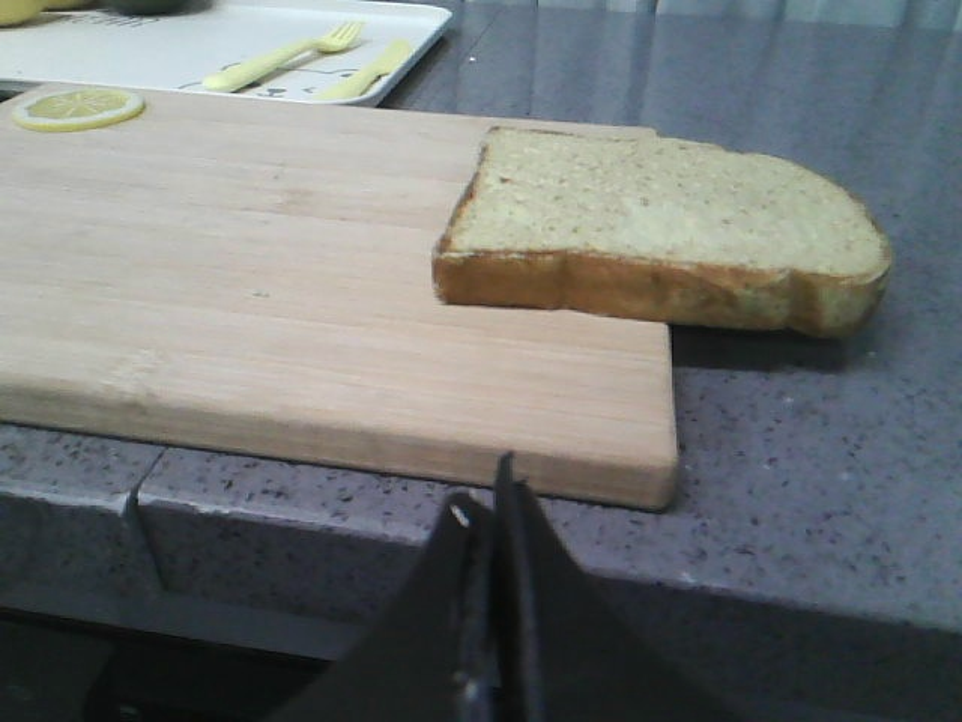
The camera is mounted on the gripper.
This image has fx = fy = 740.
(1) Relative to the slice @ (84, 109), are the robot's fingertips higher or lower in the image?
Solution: lower
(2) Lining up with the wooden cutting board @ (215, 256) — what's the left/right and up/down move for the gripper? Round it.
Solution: 9 cm left and 1 cm up
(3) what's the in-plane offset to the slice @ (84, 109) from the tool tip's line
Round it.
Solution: 19 cm left and 5 cm up
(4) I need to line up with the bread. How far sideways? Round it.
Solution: 5 cm right
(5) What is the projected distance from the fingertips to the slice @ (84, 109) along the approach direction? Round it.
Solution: 28 cm
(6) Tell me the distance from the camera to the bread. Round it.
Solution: 24 cm
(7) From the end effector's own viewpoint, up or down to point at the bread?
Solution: up
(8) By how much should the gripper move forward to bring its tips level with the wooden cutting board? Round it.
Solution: 15 cm
